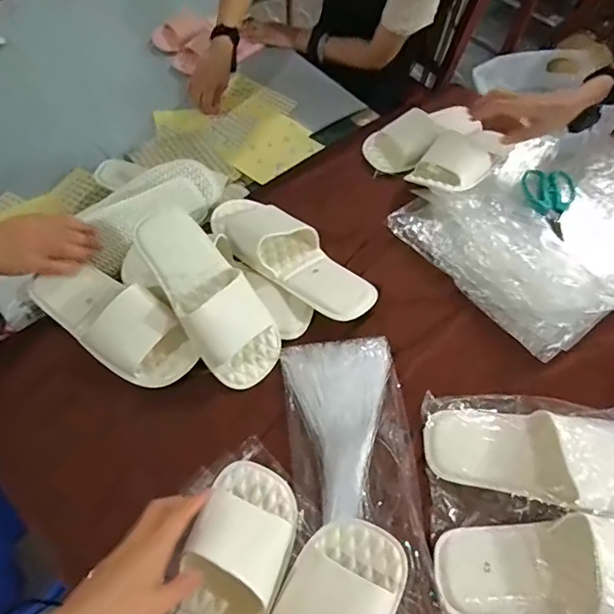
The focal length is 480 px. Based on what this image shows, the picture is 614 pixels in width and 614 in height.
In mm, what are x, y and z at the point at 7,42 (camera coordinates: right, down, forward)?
(-692, -611, 1100)

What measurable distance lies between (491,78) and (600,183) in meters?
0.566

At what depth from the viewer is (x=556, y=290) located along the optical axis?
638mm

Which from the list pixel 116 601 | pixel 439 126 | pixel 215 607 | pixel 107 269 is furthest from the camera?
pixel 439 126

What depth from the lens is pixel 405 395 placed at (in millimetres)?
603

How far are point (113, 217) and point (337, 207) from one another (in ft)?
1.120

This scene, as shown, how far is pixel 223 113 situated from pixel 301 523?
0.829 metres

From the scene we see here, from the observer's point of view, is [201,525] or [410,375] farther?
[410,375]

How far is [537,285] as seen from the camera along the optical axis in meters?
0.643

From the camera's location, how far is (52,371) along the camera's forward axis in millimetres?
616

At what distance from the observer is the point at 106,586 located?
37.8 cm

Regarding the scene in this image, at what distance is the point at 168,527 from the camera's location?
16.92 inches

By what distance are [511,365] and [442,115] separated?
18.73 inches

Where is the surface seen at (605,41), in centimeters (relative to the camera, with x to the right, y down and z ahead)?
(72.0, -64.2, 115.2)

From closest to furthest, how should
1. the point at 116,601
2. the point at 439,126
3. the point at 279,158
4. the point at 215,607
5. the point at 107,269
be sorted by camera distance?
the point at 116,601 < the point at 215,607 < the point at 107,269 < the point at 439,126 < the point at 279,158

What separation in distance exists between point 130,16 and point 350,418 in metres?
1.381

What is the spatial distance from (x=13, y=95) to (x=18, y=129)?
96 millimetres

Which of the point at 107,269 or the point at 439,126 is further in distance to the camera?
the point at 439,126

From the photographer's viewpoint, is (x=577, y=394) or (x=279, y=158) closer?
(x=577, y=394)

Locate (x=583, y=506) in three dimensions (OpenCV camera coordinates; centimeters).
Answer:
(28.6, 20.7, 49.3)

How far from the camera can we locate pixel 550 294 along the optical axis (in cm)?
63.8

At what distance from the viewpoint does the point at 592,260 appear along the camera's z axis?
2.343 feet

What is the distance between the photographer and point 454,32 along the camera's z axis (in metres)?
1.367
